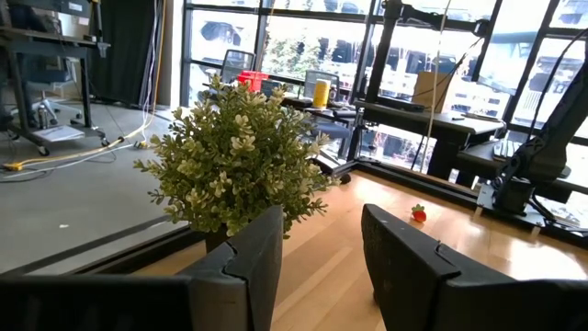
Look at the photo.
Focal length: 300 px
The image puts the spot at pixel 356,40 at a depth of 287 centimetres.
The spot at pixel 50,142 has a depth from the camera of 207 centimetres.
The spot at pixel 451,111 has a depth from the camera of 117 centimetres.
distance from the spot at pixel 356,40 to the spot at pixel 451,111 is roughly 198 centimetres
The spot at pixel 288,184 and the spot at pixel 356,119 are 91 centimetres apart.
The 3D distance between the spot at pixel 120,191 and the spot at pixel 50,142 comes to 73 centimetres.
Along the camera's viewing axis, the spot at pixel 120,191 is 187 centimetres out.
